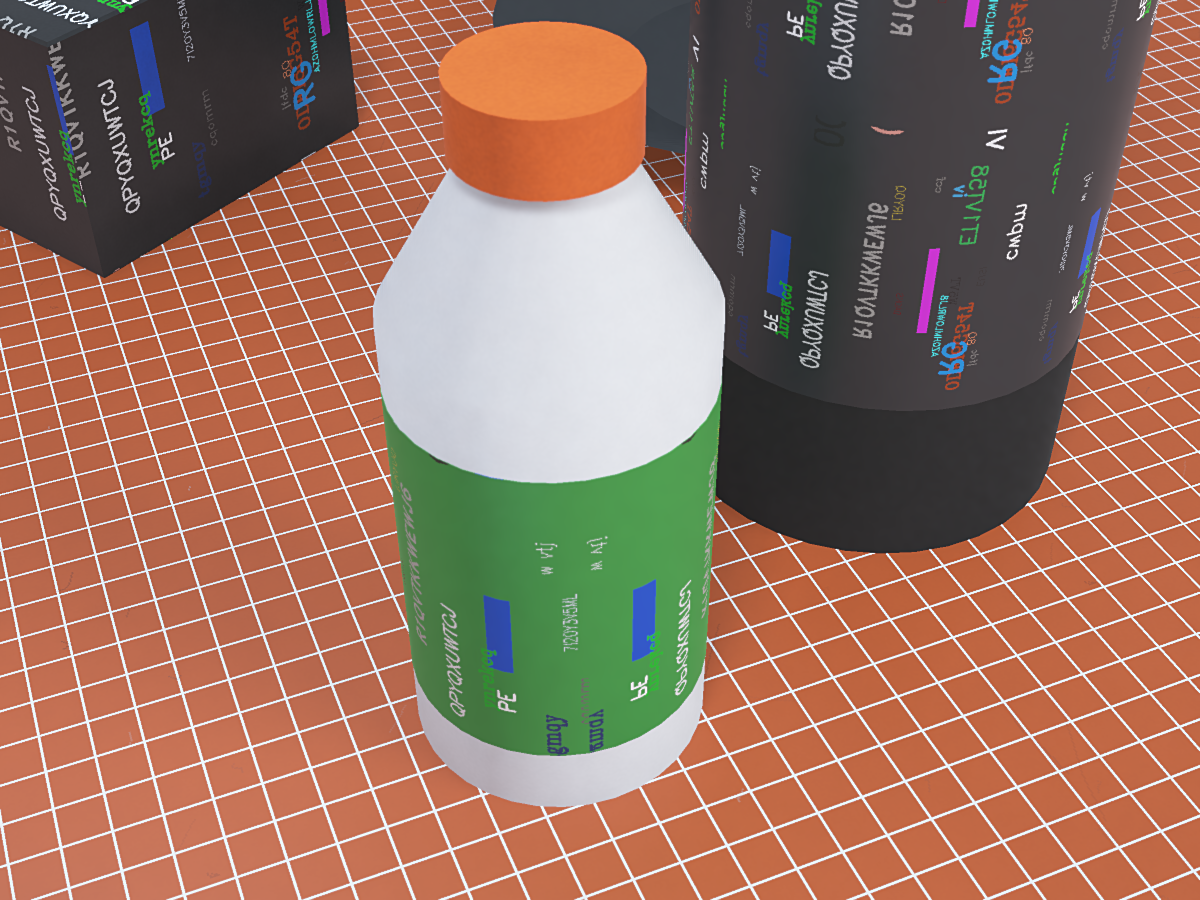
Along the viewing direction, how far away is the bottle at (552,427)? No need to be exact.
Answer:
9 inches.
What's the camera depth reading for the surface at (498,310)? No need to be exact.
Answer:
9 inches.
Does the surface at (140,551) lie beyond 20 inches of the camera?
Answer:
No.
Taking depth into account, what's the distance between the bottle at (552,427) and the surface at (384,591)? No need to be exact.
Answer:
5 inches.
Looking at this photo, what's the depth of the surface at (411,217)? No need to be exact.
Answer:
18 inches.
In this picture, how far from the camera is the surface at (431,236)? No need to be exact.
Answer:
10 inches.
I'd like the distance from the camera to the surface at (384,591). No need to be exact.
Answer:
14 inches.
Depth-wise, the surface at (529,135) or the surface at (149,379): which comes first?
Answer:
The surface at (529,135).
